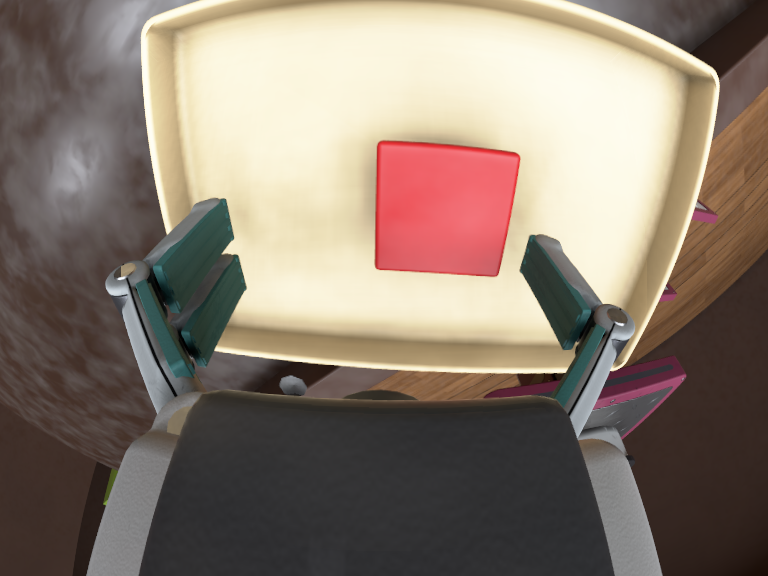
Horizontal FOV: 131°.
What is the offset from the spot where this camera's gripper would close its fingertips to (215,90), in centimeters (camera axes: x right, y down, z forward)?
(-7.6, -7.4, -1.0)

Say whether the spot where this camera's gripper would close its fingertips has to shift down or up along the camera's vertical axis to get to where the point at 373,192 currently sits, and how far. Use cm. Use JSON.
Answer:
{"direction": "up", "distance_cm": 2.7}

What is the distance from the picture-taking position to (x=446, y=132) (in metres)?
0.130

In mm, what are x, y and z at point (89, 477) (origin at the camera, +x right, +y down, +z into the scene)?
(-2277, 1465, 1569)

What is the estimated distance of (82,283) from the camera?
199mm

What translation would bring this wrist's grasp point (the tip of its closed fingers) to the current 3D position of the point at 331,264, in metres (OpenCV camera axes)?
(-0.025, 0.005, 0.037)

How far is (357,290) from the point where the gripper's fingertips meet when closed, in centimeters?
4.9

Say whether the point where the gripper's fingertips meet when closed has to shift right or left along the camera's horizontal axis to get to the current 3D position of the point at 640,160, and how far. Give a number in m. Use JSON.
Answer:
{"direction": "right", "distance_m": 0.129}

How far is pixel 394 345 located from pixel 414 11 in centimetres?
16.6

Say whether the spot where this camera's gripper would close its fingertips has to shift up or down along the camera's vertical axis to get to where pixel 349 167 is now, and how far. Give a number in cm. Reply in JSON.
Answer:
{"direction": "up", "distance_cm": 3.7}

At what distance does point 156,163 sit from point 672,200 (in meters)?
0.252

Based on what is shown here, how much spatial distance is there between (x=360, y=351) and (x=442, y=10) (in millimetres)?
170

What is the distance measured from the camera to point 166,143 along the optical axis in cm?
12.2

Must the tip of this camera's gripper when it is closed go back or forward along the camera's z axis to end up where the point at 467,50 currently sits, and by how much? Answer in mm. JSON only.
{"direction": "back", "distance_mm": 22}

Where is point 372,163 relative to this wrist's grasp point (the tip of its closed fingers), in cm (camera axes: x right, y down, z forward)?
(-0.4, -3.8, 0.8)

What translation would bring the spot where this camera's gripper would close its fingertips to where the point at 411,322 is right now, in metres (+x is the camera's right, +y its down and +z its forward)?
(0.017, 0.036, 0.054)

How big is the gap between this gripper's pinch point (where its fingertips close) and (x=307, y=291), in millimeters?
64

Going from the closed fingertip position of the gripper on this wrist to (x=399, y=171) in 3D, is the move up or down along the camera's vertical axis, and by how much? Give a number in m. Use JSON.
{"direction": "up", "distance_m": 0.024}

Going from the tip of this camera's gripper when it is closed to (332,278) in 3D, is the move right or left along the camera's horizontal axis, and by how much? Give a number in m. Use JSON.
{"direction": "left", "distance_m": 0.026}

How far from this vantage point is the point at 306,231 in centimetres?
15.9
